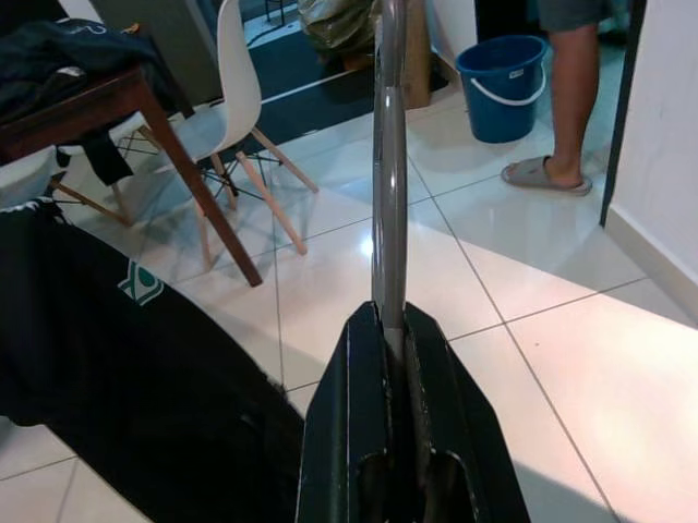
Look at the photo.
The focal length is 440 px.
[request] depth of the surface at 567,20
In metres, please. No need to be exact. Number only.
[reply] 1.03
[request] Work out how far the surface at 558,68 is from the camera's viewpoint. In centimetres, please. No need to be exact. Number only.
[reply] 113
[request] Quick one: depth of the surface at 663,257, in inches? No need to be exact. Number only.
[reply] 38
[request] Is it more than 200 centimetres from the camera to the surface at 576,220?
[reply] no
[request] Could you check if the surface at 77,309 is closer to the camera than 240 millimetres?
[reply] no
